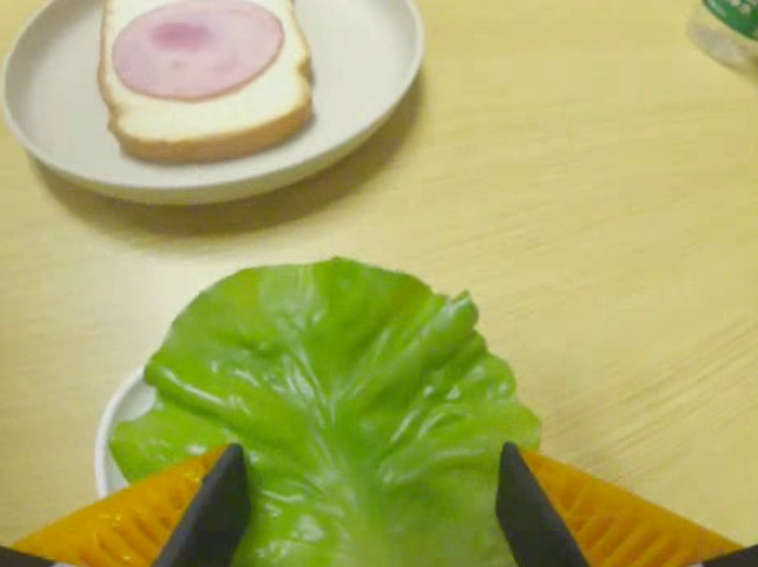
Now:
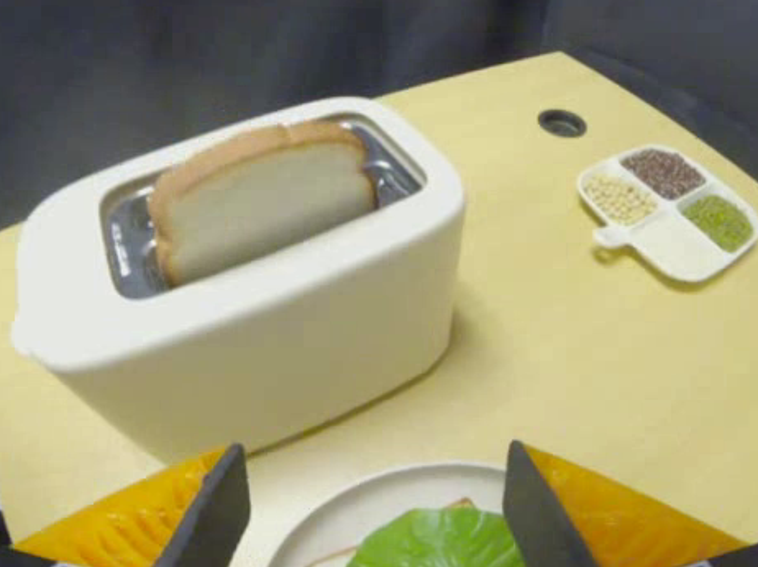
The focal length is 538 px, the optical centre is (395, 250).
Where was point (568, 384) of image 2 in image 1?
out of view
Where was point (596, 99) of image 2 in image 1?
out of view
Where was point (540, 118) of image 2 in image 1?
out of view
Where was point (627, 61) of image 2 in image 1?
out of view
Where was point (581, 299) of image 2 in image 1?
out of view
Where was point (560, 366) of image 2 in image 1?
out of view
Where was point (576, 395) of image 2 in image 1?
out of view
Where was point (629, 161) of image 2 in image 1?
out of view
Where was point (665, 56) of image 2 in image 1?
out of view
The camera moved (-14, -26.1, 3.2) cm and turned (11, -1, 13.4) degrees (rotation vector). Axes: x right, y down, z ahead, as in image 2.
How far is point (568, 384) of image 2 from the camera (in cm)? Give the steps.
Match in image 1: out of view, so can't triangulate
Depth by eye ≈ 35.5 cm
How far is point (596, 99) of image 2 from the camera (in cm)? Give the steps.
Match in image 1: out of view, so can't triangulate
Depth by eye ≈ 62.6 cm
